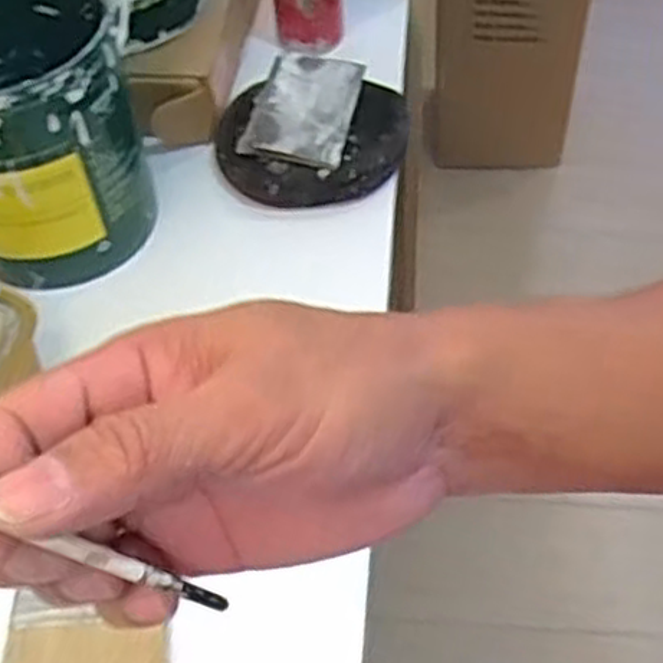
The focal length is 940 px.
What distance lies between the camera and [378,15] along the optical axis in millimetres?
993

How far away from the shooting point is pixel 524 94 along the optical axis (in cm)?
169.3

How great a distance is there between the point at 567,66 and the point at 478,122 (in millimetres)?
196

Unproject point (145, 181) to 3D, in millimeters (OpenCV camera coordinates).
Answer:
(-156, -127, 791)

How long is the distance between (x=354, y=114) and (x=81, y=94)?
0.258 metres

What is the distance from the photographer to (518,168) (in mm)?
1827

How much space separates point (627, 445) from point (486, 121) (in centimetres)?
150.3

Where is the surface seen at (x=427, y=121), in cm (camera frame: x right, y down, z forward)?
(18.2, -39.6, 173.5)

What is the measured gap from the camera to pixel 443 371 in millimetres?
282

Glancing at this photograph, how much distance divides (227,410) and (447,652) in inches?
45.07

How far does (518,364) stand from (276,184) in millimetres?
533

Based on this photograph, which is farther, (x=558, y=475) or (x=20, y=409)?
(x=558, y=475)

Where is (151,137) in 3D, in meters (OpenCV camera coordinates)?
(-0.160, -0.174, 0.836)

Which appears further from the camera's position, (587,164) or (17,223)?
(587,164)

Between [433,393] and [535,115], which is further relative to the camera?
[535,115]

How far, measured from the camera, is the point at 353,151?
0.800 m

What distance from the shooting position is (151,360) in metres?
0.268

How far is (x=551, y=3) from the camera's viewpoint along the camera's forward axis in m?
1.509

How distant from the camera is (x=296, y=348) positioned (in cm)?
26.3

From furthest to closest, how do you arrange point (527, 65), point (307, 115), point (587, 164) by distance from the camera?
point (587, 164), point (527, 65), point (307, 115)

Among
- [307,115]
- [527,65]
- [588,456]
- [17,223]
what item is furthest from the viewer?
[527,65]

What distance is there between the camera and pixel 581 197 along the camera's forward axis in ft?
5.921

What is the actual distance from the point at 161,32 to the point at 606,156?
122.9cm
